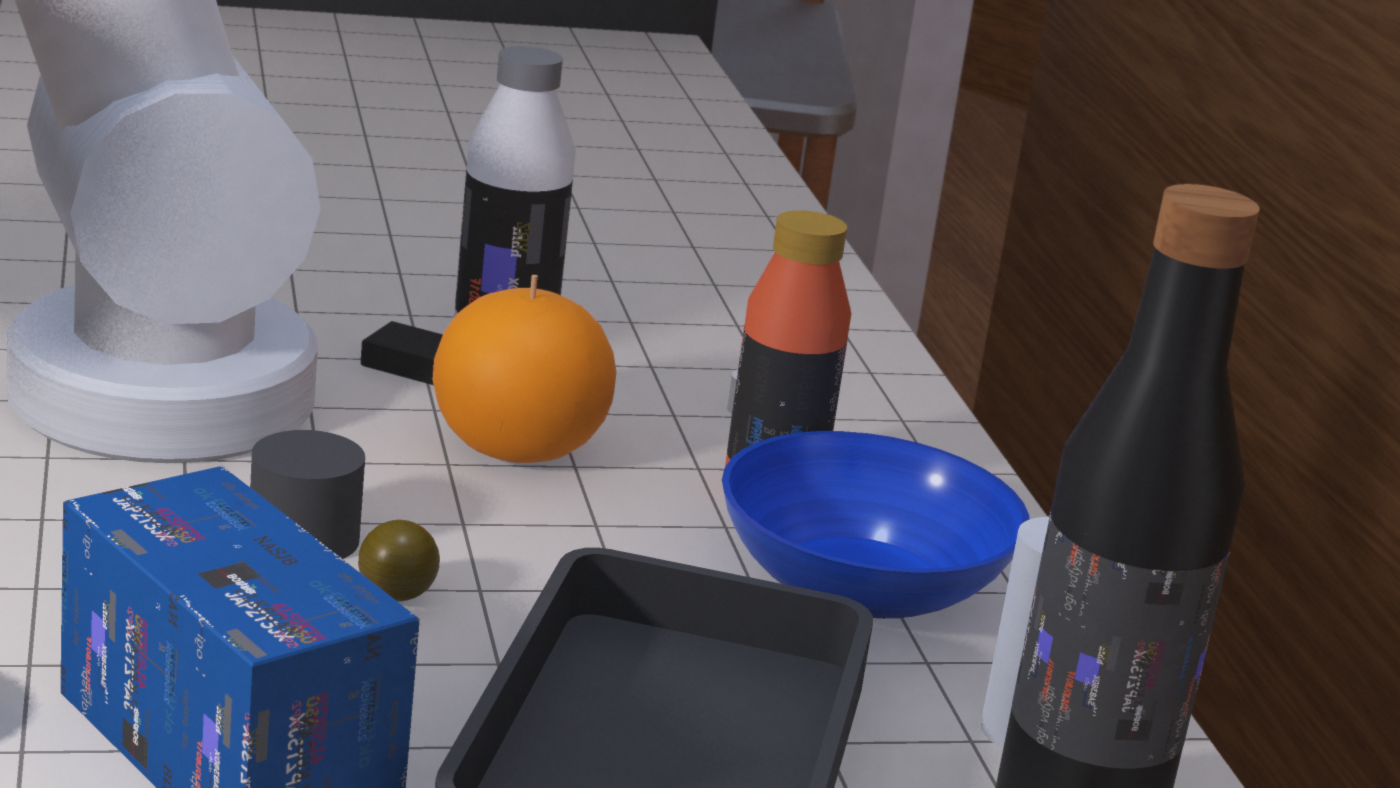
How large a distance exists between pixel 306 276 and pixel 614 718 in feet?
1.431

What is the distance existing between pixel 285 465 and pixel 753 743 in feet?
0.724

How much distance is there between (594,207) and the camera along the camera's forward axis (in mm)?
1365

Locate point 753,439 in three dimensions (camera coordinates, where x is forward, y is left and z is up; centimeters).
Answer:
(102.3, -2.3, -2.0)

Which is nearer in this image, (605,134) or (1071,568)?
(1071,568)

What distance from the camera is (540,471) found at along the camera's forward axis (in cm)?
104.0

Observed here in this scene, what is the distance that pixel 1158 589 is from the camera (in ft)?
2.516

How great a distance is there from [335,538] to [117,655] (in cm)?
15.9

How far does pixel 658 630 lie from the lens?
0.917 meters

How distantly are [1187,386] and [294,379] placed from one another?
42.9 cm

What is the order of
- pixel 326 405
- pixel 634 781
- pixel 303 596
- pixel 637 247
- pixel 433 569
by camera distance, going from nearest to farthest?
pixel 303 596, pixel 634 781, pixel 433 569, pixel 326 405, pixel 637 247

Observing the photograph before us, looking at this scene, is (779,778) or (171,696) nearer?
(171,696)

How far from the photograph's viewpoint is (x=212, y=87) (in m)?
0.959

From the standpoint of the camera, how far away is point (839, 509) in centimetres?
101.3

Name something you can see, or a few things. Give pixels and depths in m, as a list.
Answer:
- bottle (793,335): 0.999 m

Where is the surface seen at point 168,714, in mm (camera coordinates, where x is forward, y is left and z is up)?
(768, 172, -104)

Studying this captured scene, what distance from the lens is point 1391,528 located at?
129.7 cm

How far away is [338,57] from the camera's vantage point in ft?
5.170
